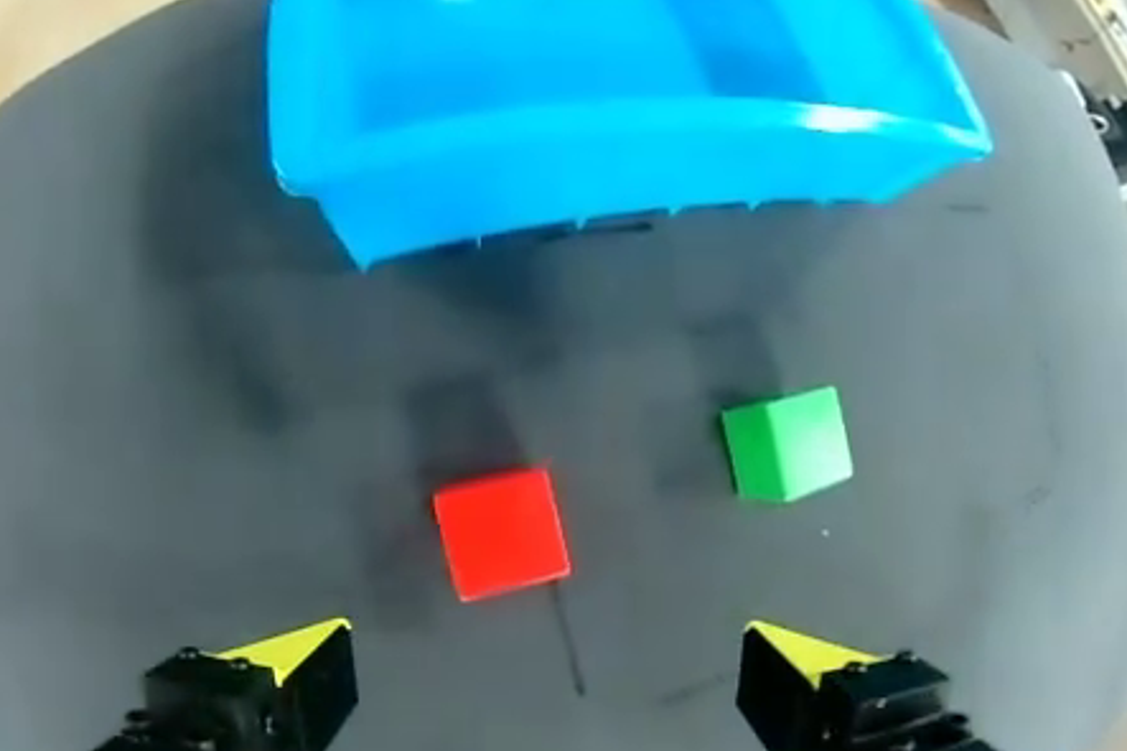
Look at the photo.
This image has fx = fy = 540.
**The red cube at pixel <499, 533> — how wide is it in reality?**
1.2 inches

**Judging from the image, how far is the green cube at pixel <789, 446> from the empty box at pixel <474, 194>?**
4.4 inches

